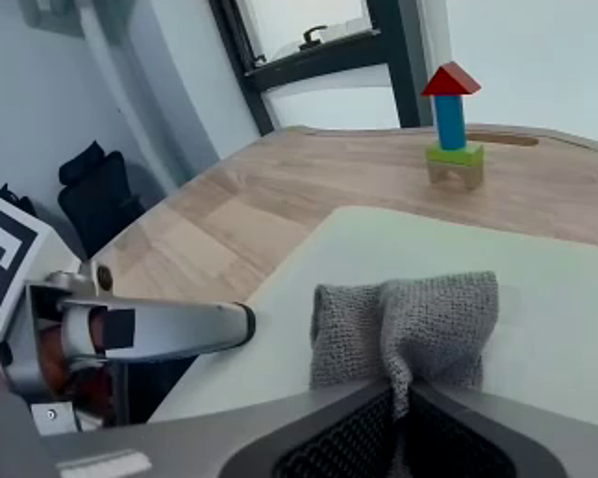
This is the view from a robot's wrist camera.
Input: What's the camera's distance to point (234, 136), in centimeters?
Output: That's 140.9 centimeters.
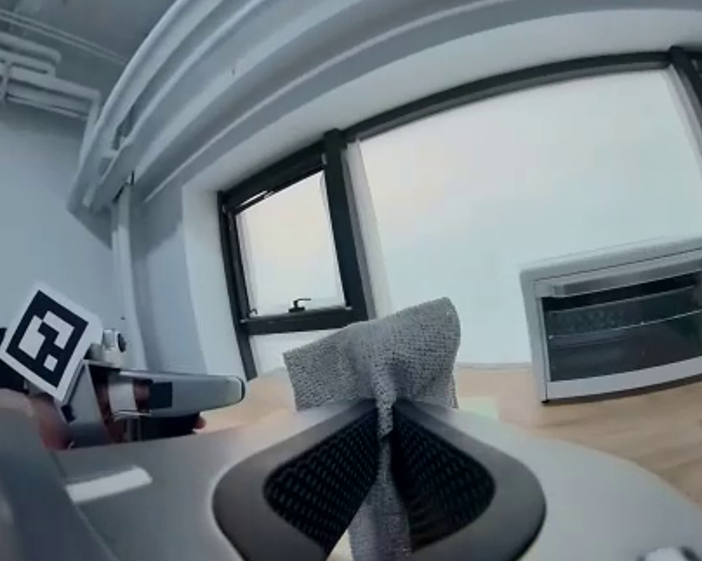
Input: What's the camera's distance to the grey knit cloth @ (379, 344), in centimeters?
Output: That's 11.0 centimeters.
